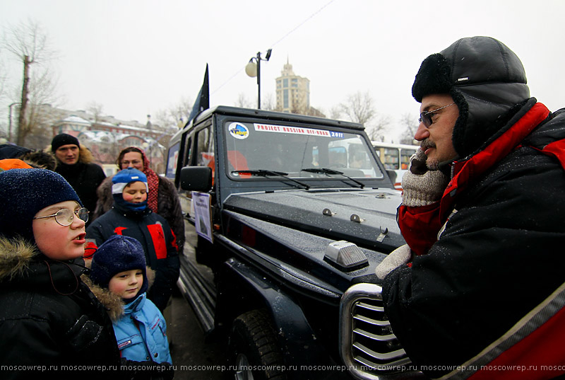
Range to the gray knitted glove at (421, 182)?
roughly 1056 millimeters
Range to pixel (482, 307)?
roughly 752 millimeters
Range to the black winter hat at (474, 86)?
roughly 889 millimeters
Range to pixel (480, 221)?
roughly 782 millimeters
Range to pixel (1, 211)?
roughly 1008 millimeters
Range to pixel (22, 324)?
roughly 914 millimeters
